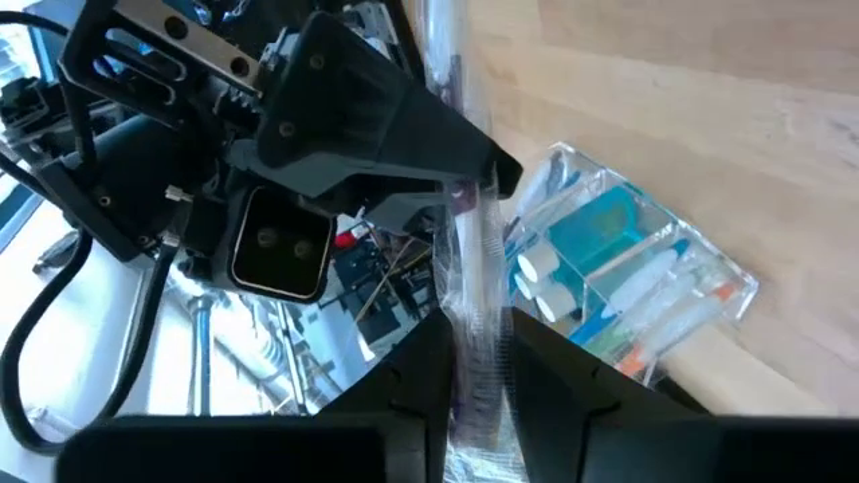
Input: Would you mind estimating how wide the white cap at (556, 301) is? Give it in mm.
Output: 24mm
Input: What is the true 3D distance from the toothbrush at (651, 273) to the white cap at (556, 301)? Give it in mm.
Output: 66mm
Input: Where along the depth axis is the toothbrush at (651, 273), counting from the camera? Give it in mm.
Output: 268mm
